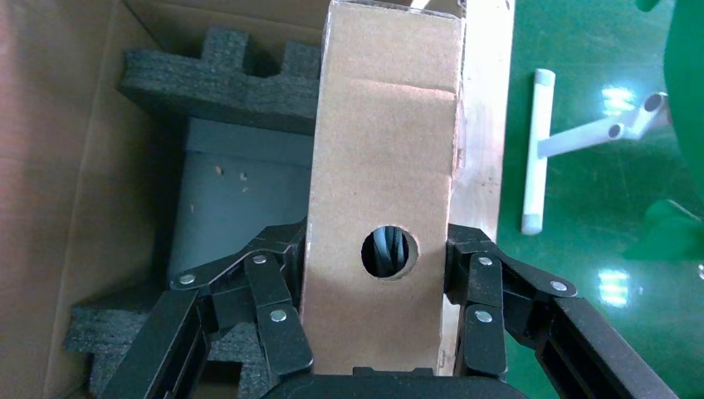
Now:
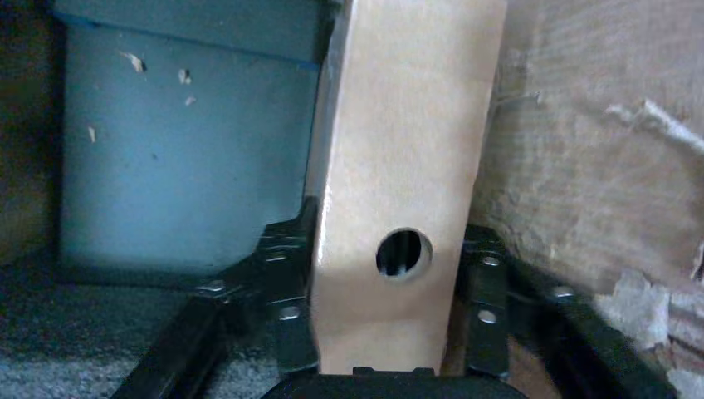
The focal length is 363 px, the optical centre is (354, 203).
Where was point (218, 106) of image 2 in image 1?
[260, 192]
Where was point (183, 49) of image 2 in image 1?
[243, 162]
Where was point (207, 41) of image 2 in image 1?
[256, 158]
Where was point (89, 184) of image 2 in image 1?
[187, 235]
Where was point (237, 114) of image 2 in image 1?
[270, 195]
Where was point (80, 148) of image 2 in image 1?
[185, 215]
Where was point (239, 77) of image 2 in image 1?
[271, 176]
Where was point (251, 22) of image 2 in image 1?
[279, 147]
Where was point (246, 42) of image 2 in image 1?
[276, 158]
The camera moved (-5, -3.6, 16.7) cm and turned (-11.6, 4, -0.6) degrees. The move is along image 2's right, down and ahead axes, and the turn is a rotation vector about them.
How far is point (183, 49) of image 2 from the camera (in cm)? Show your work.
Same point in image 1: (243, 162)
Lens distortion: small
Corrected for the turn = (243, 162) rotated by (11.6, -4, 0.6) degrees = (210, 81)
Parallax in y = 81 - 49 = 32 px
Pixels from centre = 81 - 203 = -122 px
Depth = (focal length * move down - pixels from centre * move ahead) / parallax = (363 * (-3.6) - (-122) * 16.7) / 32 = (-1306.8 - (-2037.4)) / 32 = 730.6 / 32 = 22.8 cm
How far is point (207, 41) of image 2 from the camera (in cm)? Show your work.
Same point in image 1: (256, 158)
Lens distortion: small
Corrected for the turn = (256, 158) rotated by (11.6, -4, 0.6) degrees = (224, 77)
Parallax in y = 77 - 41 = 36 px
Pixels from centre = 77 - 203 = -126 px
Depth = (focal length * move down - pixels from centre * move ahead) / parallax = (363 * (-3.6) - (-126) * 16.7) / 36 = (-1306.8 - (-2104.2)) / 36 = 797.4 / 36 = 22.1 cm
